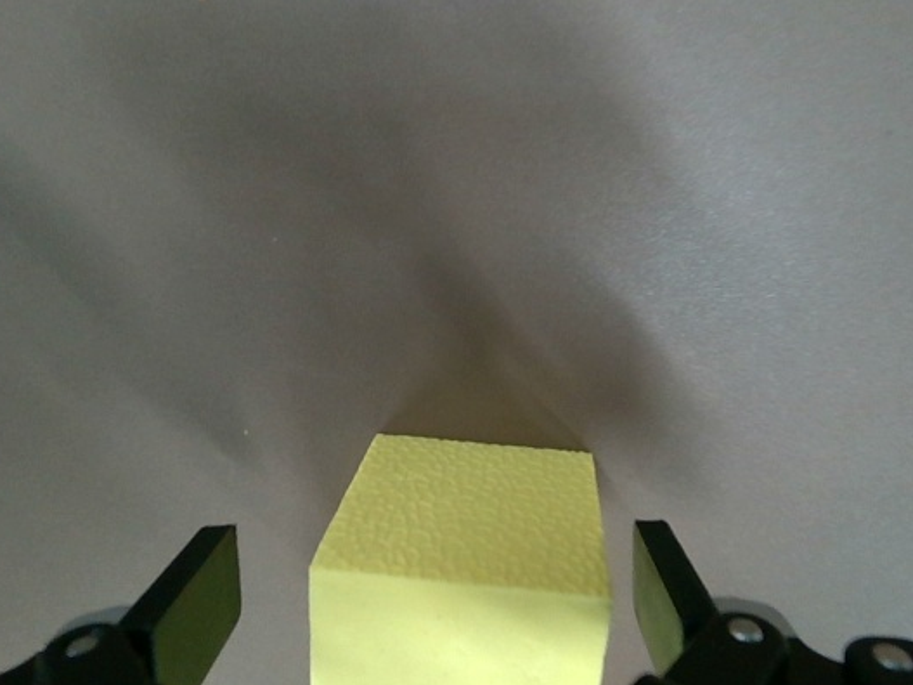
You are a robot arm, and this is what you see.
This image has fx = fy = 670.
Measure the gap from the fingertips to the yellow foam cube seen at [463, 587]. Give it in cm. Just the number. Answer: 4
